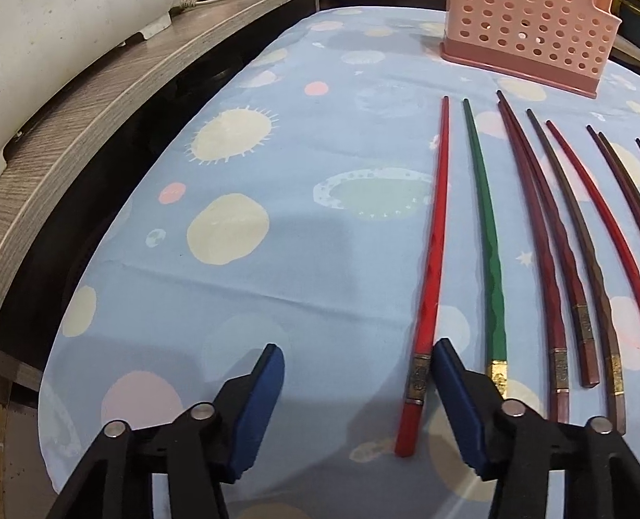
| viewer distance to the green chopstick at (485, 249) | 140 millimetres |
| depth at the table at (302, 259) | 151 millimetres |
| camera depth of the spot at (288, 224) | 163 millimetres |
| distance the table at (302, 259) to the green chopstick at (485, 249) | 89 millimetres |
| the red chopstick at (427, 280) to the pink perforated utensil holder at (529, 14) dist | 279 millimetres |
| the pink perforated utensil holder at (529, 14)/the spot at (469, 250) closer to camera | the spot at (469, 250) |
